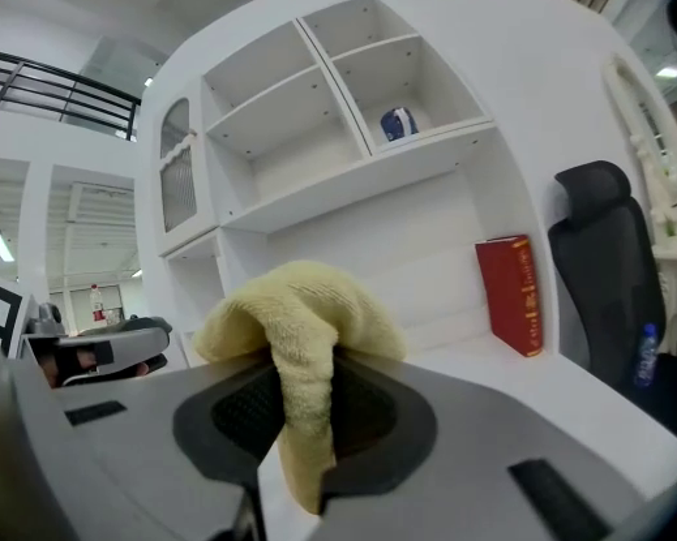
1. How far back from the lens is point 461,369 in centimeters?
Roughly 46.2 centimeters
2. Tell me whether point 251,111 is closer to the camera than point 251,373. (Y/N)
N
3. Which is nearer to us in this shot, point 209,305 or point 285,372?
Point 285,372
